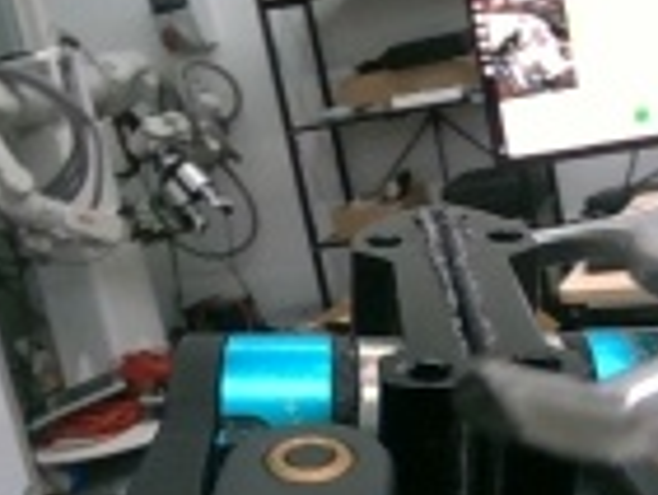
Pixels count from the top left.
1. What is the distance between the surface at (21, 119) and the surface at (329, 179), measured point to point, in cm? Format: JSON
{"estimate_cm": 98}
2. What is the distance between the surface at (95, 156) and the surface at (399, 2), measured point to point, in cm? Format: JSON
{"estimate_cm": 100}
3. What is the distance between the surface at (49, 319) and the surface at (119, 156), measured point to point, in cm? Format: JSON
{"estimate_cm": 52}
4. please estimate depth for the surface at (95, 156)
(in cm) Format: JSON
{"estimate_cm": 282}
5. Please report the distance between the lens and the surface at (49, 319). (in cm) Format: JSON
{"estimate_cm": 294}
